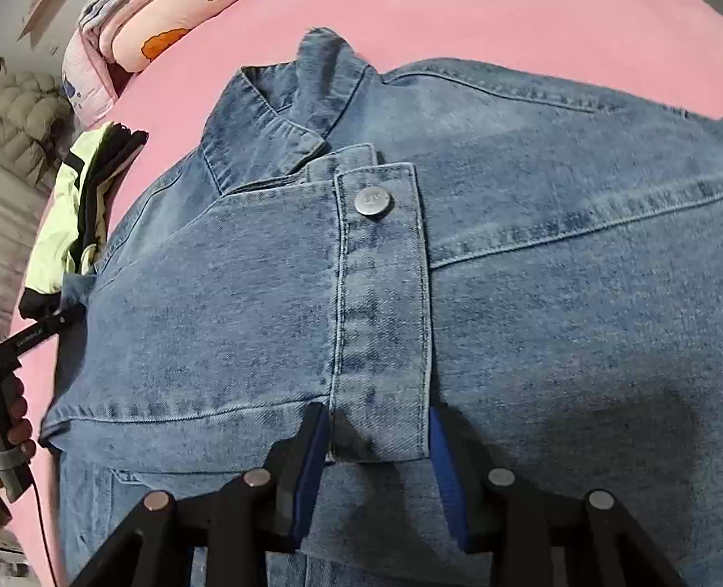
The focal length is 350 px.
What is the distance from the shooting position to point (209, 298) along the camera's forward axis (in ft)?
0.598

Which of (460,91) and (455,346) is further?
(460,91)

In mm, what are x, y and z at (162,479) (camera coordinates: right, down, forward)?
(-119, 106, 157)

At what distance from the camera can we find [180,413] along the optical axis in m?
0.163

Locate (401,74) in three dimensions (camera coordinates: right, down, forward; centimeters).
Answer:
(2.5, -14.9, 19.9)

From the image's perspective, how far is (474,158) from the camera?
6.18 inches

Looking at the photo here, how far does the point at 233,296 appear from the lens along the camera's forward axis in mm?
177

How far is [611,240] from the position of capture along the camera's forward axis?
11.5 centimetres

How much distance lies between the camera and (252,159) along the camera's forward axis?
23.8 cm

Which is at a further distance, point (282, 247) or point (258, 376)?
point (282, 247)

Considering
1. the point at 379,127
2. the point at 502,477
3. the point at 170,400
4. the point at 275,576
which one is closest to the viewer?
the point at 502,477

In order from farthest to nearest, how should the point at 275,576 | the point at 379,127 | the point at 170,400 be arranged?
1. the point at 379,127
2. the point at 170,400
3. the point at 275,576

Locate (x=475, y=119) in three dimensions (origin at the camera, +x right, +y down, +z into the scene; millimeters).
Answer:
(62, -99, 170)

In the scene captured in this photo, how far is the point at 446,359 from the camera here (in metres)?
0.131

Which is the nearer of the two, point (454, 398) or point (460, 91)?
point (454, 398)

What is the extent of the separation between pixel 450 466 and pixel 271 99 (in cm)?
30.0

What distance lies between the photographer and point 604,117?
13.6 cm

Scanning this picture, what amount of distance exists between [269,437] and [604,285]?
156 mm

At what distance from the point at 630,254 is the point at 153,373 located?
0.840ft

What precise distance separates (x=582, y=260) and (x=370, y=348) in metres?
0.095

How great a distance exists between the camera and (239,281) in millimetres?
178

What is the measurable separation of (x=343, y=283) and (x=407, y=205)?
1.83 inches

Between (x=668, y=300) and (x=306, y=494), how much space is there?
0.476 ft
